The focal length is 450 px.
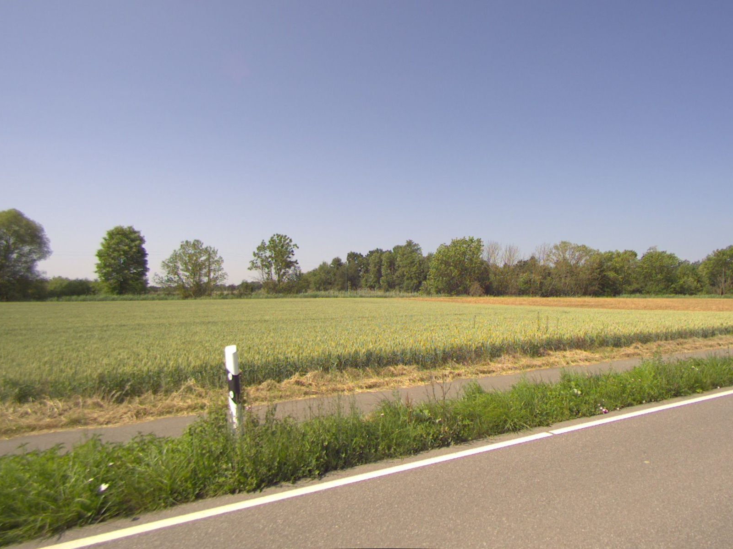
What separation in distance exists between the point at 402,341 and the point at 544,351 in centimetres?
436

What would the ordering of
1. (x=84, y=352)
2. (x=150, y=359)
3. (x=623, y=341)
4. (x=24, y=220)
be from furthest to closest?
(x=24, y=220)
(x=623, y=341)
(x=84, y=352)
(x=150, y=359)

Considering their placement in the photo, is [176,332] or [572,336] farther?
[176,332]

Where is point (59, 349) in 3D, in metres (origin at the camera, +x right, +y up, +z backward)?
(-7.28, -1.71, -11.09)

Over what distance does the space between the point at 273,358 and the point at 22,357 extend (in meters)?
5.25

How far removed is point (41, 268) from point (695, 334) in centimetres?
9368

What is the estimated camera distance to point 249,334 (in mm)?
13944

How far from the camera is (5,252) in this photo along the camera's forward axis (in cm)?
7741

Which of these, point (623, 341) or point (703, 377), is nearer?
point (703, 377)

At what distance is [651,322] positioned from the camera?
16518mm

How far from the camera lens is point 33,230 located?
265ft

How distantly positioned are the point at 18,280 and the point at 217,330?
3209 inches

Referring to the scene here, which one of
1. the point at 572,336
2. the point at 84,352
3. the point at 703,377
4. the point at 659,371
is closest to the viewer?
the point at 659,371

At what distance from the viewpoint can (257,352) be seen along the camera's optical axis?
917 cm

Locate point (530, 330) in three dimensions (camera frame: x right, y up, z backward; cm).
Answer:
(507, -166, -1369)

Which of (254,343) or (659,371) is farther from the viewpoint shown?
(254,343)

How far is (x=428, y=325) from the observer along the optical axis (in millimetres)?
16759

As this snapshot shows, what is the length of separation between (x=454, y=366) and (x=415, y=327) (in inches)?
222

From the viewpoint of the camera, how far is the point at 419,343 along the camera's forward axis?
425 inches

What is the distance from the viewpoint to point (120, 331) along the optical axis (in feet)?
50.1

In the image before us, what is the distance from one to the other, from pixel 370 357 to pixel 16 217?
9043cm

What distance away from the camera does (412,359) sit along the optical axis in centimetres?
1078

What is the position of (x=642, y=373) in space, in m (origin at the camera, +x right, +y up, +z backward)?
(4.32, -1.48, -6.85)
